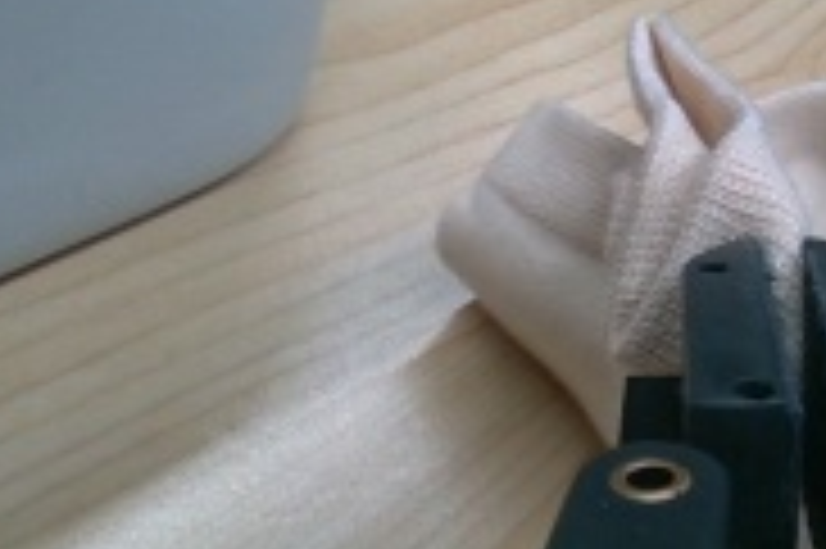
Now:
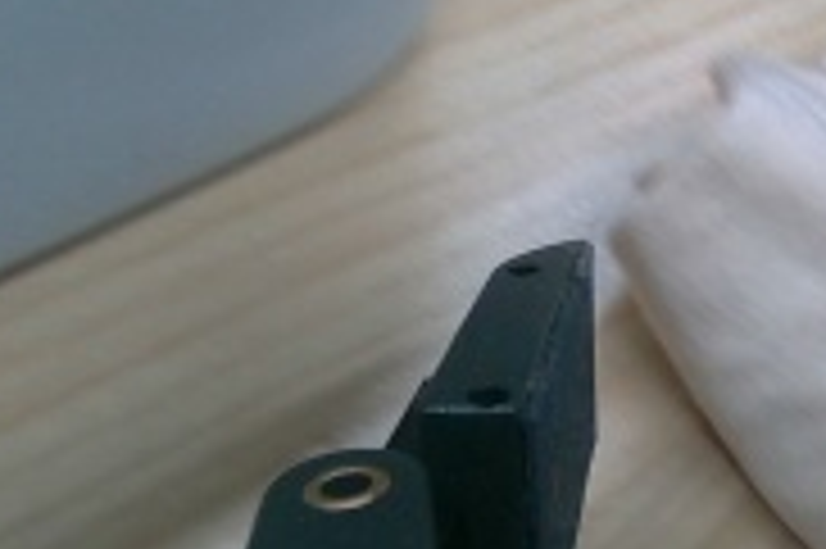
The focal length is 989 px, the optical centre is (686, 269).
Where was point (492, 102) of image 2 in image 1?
[360, 168]
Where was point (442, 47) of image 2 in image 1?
[317, 126]
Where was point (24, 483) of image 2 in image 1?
out of view
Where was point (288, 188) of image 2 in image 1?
[190, 235]
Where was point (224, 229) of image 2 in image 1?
[137, 267]
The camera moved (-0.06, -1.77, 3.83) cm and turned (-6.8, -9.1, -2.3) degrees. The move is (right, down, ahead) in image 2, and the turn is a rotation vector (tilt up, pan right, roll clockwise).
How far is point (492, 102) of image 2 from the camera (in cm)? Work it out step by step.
Match in image 1: (360, 168)
Lens distortion: small
With the camera's turn undone = (360, 168) rotated by (6.8, 9.1, 2.3) degrees = (529, 44)
Disparity in y = 44 - 102 = -58 px
Pixels from centre = 44 - 269 = -225 px
Depth = (focal length * move down - pixels from centre * move ahead) / disparity = (989 * (-1.77) - (-225) * 3.83) / (-58) = (-1750.53 - (-861.75)) / (-58) = -888.78 / (-58) = 15.3 cm
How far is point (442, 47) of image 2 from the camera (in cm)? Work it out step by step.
Match in image 1: (317, 126)
Lens distortion: small
With the camera's turn undone = (317, 126) rotated by (6.8, 9.1, 2.3) degrees = (489, 1)
Disparity in x = 489 - 442 = 47 px
Pixels from centre = 489 - 686 = -197 px
Depth = (focal length * move right - pixels from centre * move ahead) / disparity = (989 * (-0.06) - (-197) * 3.83) / 47 = (-59.34 - (-754.51)) / 47 = 695.17 / 47 = 14.8 cm
